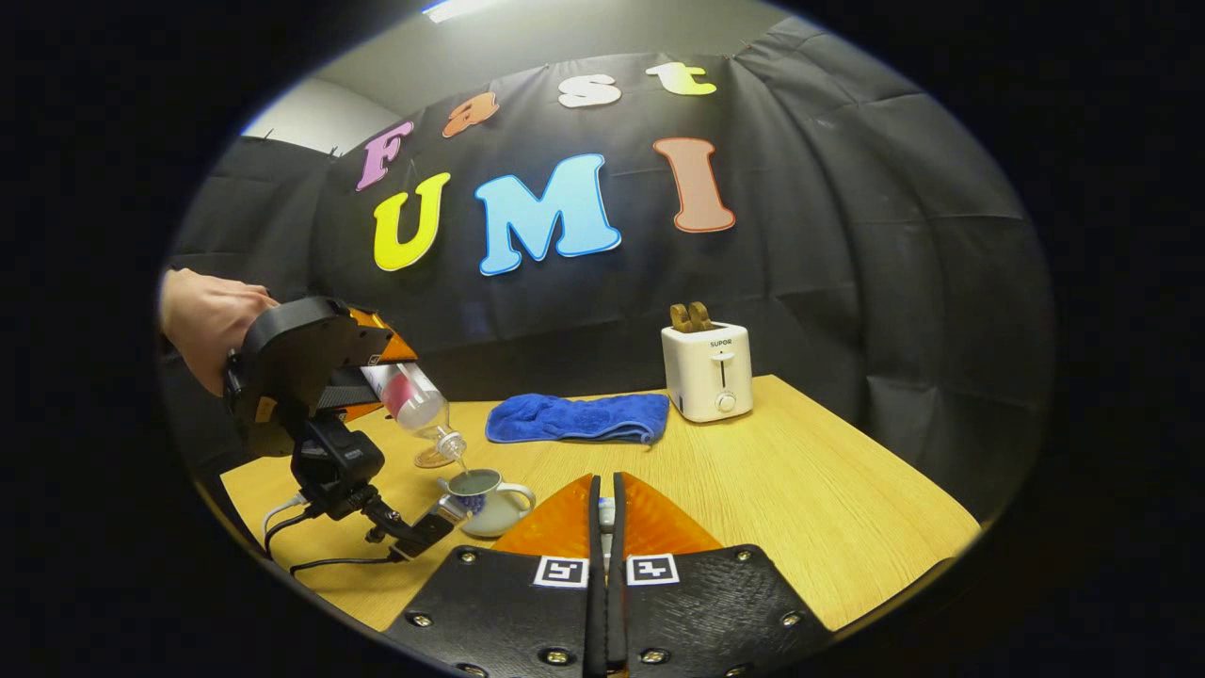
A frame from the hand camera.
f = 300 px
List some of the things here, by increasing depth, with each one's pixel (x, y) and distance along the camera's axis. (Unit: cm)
white ceramic mug: [483, 492]; 22.2 cm
white toaster: [709, 373]; 42.5 cm
blue towel: [531, 417]; 53.6 cm
brown letter I: [702, 209]; 59.0 cm
blue letter M: [571, 194]; 61.4 cm
yellow letter U: [390, 254]; 67.2 cm

